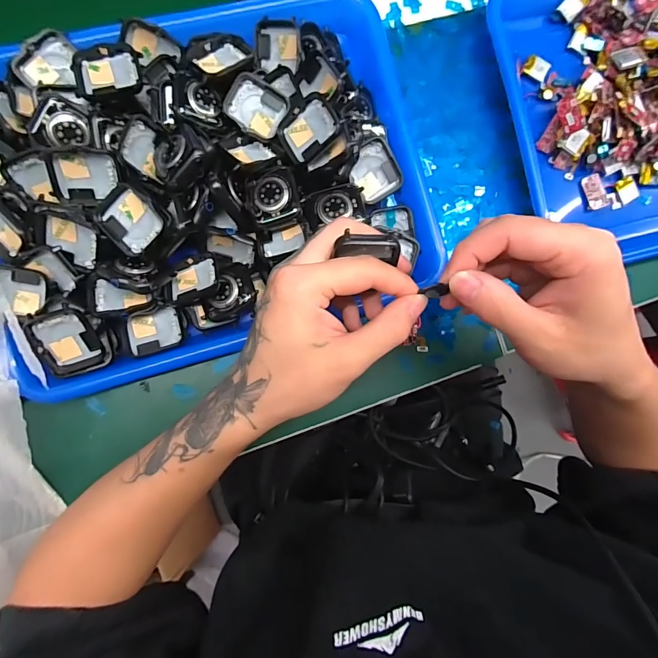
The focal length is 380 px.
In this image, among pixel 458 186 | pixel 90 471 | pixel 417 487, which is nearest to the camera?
pixel 90 471

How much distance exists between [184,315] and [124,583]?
186 mm

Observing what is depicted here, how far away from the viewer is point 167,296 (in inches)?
11.06

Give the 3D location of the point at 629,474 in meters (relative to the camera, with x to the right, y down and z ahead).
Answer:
(0.248, 0.120, 0.314)

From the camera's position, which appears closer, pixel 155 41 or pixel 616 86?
pixel 155 41

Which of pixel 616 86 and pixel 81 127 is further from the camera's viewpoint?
pixel 616 86

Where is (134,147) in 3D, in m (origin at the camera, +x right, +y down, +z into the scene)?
(-0.136, -0.127, 0.266)

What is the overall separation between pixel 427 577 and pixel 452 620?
3.1 centimetres

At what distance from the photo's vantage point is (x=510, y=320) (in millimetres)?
196

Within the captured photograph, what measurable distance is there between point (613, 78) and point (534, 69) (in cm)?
6.4

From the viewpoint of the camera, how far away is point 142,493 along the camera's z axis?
22.6 centimetres

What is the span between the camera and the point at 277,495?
44.4cm

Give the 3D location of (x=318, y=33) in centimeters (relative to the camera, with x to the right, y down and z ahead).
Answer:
(-0.8, -23.1, 29.8)

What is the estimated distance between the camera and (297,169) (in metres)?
0.290

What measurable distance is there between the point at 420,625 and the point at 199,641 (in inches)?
5.95

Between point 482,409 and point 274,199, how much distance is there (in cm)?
38.7

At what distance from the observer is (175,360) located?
0.929 ft

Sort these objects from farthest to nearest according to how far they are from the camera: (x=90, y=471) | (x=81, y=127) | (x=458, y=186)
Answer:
(x=458, y=186) → (x=90, y=471) → (x=81, y=127)

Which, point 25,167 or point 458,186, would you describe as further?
point 458,186

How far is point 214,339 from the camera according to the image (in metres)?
0.293

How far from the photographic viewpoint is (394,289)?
210 millimetres

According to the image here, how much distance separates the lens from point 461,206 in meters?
0.330

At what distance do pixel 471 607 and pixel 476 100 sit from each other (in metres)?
0.400
